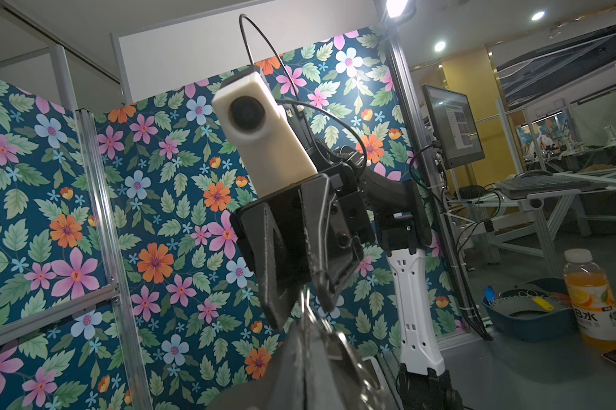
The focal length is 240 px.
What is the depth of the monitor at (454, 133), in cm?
61.5
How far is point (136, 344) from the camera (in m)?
0.75
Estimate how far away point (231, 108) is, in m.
0.15
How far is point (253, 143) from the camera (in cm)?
17.8
